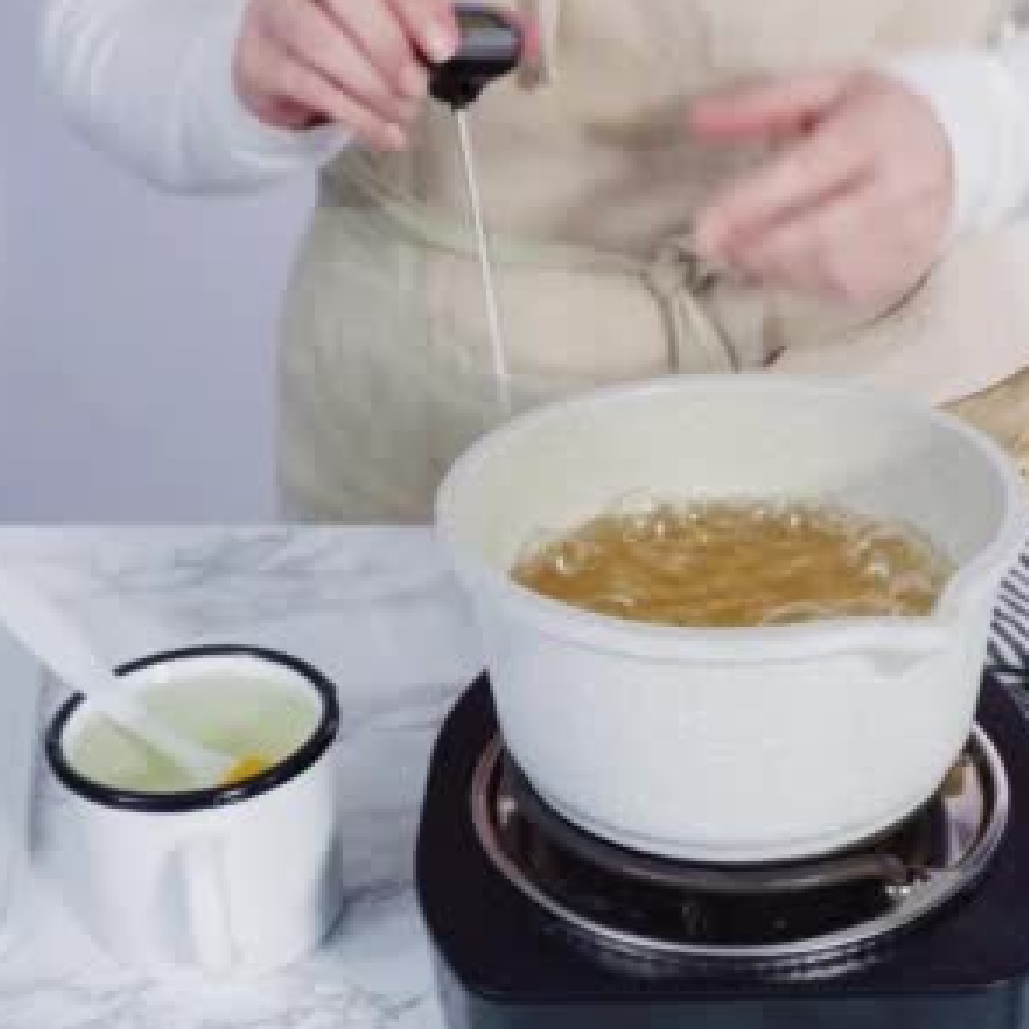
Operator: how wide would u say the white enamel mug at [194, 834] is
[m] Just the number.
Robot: 0.085
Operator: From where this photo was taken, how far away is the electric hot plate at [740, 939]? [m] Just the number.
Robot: 0.870
